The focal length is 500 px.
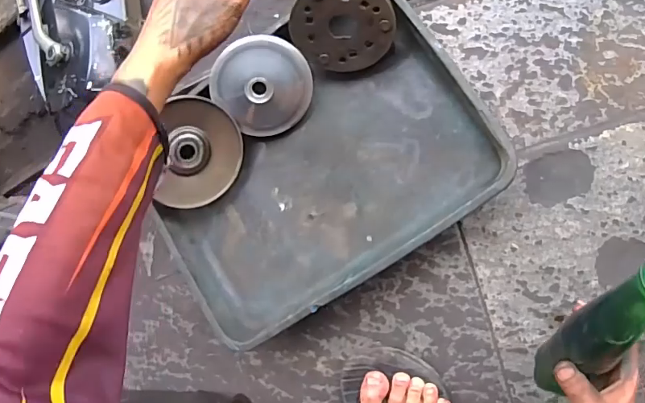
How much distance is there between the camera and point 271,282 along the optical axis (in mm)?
545

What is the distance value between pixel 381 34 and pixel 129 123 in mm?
287

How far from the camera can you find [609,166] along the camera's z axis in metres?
0.456

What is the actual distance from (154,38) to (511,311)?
1.399 feet

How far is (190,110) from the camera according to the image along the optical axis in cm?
52.0

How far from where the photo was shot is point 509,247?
1.598 ft

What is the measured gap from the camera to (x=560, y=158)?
471mm

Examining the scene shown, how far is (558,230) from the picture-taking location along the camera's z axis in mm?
473

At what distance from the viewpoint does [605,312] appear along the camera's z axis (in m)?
0.294

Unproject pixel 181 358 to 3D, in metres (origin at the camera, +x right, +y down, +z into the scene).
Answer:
(-0.182, 0.197, 0.593)

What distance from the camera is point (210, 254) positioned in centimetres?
55.9

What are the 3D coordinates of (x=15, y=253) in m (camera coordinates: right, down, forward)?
(-0.173, 0.026, 0.239)

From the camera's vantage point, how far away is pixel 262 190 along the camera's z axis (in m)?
0.553

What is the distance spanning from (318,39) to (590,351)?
15.00 inches

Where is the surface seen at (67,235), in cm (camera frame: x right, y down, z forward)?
(-14.4, 1.7, 25.3)

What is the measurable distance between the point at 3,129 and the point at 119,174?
0.612m
